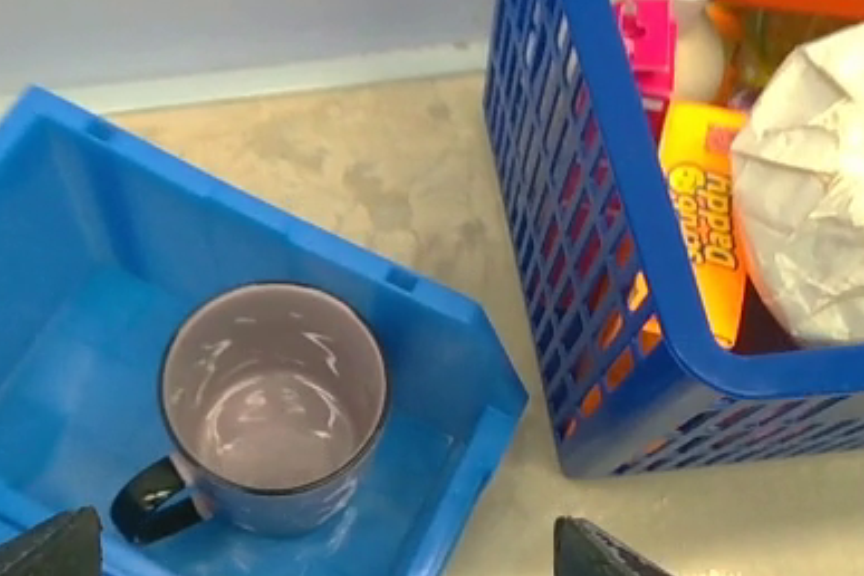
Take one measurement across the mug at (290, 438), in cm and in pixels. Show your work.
Actual size ≈ 8.4 cm
Opposite edges: (160, 393), (367, 465)
Size in pixels = √((367 − 160)² + (465 − 393)²) = 219 px
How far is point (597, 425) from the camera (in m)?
0.351
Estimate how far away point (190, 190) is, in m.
0.339
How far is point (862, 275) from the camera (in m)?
0.255
